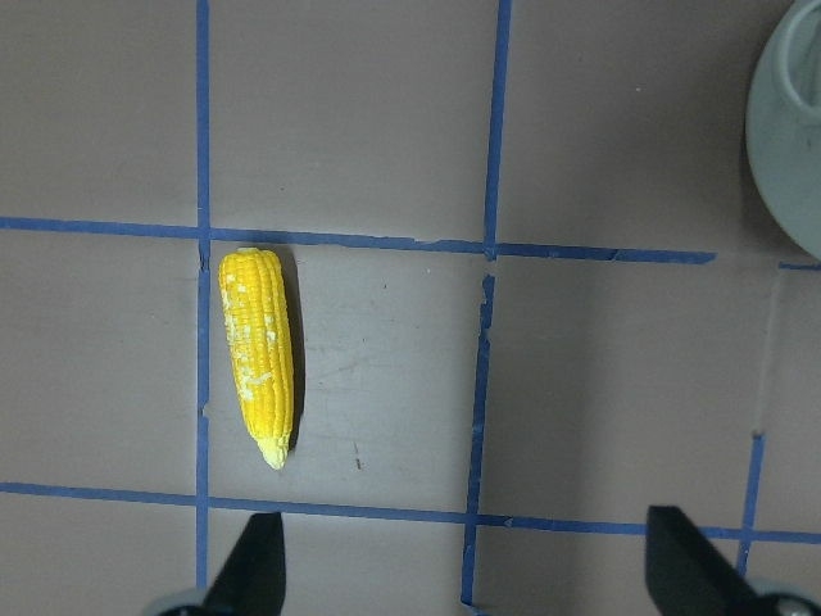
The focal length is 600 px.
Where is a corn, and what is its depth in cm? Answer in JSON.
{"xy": [252, 289], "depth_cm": 46.0}
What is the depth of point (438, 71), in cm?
46.4
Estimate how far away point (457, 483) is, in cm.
51.8
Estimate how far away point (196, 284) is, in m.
0.499
